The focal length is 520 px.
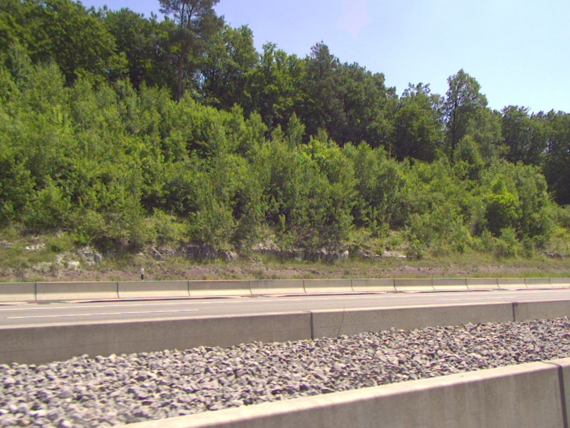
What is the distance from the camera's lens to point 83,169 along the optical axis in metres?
31.2

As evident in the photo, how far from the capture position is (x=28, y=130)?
3020 cm

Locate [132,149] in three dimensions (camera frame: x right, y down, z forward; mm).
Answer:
(-10997, -4468, 37018)

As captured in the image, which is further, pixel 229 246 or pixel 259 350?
pixel 229 246

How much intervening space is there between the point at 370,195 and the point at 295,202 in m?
7.89

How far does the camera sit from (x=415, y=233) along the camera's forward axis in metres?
47.2

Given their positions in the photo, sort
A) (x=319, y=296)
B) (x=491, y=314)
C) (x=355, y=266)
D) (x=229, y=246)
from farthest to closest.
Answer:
1. (x=355, y=266)
2. (x=229, y=246)
3. (x=319, y=296)
4. (x=491, y=314)

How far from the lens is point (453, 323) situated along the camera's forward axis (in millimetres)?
6489

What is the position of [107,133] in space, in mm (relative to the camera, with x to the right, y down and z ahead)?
(-12204, -5311, 35310)

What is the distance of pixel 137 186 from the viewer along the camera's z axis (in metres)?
35.1

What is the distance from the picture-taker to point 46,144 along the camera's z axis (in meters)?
30.7

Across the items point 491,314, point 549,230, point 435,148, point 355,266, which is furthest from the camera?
point 435,148

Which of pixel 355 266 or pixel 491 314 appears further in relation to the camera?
pixel 355 266

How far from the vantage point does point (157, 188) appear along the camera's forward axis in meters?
35.2

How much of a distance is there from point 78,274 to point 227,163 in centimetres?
1762

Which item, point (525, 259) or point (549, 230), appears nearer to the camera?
point (525, 259)

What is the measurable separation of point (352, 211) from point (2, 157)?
27218 mm

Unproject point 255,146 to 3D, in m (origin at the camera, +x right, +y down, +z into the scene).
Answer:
(-2.57, -5.51, 44.53)

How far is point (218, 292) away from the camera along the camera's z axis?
83.5 ft

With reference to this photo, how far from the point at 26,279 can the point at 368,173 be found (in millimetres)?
32415

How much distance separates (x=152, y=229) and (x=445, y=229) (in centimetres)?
2929

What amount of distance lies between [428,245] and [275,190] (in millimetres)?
14279

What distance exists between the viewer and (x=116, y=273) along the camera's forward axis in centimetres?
2817
